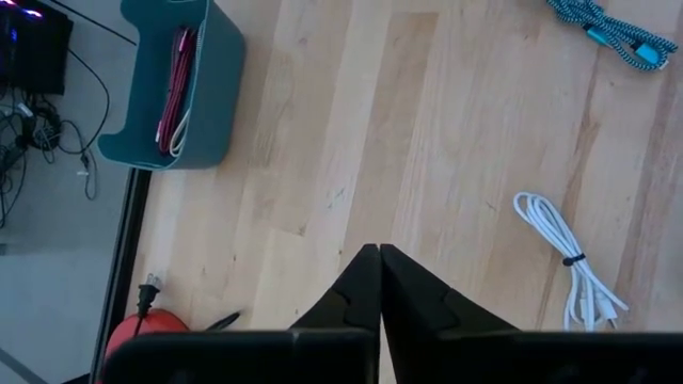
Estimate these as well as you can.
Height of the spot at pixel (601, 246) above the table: 0.0 cm
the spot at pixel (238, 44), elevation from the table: 1.9 cm
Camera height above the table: 33.8 cm
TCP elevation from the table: 23.2 cm
